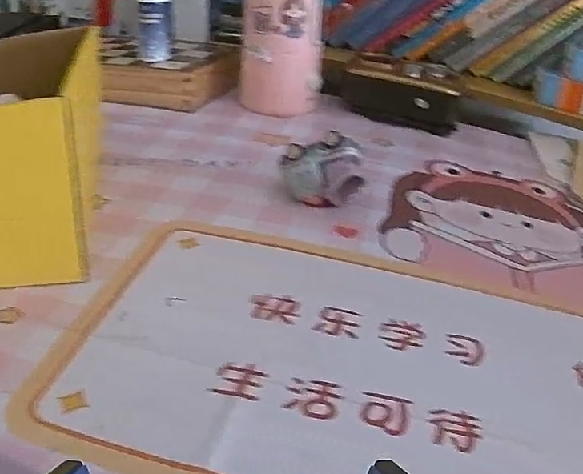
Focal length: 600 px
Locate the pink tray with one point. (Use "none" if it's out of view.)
none
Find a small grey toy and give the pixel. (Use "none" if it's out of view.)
322,168
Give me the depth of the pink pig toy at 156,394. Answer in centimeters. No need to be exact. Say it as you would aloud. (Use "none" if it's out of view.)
none
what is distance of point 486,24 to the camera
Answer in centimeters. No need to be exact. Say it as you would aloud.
Seventy-one centimetres
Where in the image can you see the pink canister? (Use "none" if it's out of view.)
283,36
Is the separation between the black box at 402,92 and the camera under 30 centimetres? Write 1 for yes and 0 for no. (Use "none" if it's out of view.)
0
